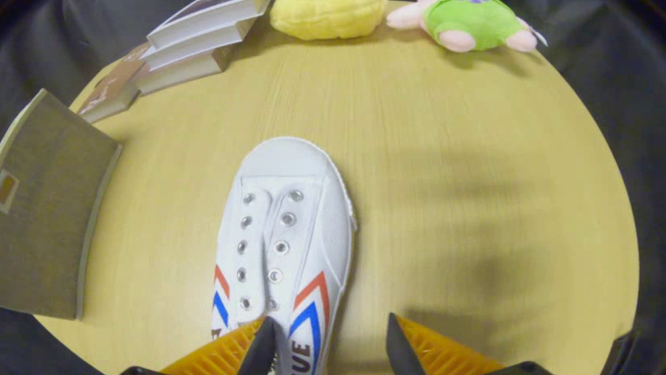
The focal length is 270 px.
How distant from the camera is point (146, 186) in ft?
0.88

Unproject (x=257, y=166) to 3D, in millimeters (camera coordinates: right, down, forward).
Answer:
(-58, -19, 197)

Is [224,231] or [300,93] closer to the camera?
[224,231]

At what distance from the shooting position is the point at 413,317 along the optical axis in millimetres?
170

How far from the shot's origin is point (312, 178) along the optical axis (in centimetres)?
18.4

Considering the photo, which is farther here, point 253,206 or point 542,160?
point 542,160

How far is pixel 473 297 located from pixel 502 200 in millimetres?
103

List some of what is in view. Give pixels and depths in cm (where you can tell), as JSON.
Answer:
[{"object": "white canvas shoe", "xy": [285, 259], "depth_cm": 15.4}, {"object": "yellow plush", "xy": [330, 7]}, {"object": "wooden table", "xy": [459, 204], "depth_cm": 21.0}, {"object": "storage box", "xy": [41, 211]}]

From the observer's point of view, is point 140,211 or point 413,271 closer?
point 413,271

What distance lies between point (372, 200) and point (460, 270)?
9.9 cm

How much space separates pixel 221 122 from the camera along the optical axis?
29.3 cm

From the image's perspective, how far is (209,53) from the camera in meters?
0.31

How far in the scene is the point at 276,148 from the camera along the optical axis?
204mm

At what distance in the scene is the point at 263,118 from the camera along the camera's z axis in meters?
0.28

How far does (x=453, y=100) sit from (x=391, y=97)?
0.07m

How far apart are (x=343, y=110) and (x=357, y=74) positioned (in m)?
0.07

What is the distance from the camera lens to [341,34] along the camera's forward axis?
0.32 meters

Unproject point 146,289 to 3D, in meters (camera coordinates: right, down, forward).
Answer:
(-0.195, 0.112, 0.205)
